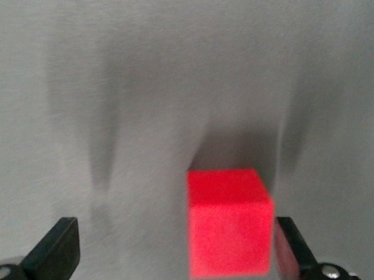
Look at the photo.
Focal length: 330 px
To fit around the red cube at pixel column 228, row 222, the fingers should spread 0.03 m.
